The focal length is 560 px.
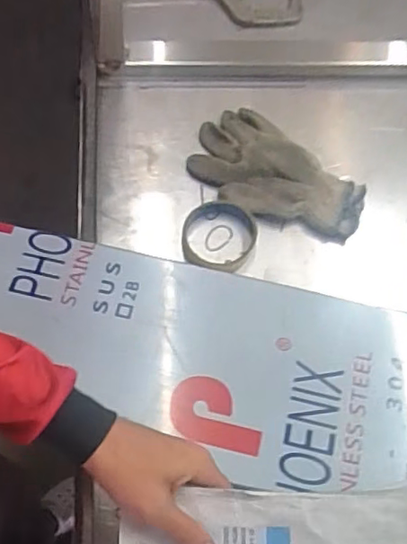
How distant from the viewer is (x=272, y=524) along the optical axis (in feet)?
1.298

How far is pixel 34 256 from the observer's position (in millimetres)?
611

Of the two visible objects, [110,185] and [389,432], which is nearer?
[389,432]

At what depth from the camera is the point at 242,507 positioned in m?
0.399

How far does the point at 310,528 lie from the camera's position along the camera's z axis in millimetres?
394

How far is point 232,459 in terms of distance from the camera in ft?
1.678

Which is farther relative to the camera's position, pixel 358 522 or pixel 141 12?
pixel 141 12

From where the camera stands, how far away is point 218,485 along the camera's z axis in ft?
1.323

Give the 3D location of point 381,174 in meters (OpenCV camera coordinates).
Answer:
(0.210, -0.109, 0.711)

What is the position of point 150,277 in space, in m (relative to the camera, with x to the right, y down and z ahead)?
(-0.058, 0.009, 0.604)

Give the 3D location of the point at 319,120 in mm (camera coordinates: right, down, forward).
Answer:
(140, -178, 738)

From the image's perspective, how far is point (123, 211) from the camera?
65.5cm

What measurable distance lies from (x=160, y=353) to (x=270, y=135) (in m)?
0.301

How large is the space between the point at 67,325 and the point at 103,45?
0.589 metres

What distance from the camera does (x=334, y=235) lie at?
0.659 m

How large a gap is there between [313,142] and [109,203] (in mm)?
260

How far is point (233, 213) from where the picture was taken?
65.5 centimetres

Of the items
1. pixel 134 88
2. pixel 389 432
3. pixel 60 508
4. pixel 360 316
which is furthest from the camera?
pixel 60 508

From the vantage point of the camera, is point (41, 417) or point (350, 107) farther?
point (350, 107)

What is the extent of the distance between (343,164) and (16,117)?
5.158 feet

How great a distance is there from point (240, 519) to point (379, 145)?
1.659 feet

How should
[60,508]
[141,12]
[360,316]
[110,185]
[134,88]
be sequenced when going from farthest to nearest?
[60,508]
[141,12]
[134,88]
[110,185]
[360,316]

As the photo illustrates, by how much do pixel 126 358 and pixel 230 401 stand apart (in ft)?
0.368
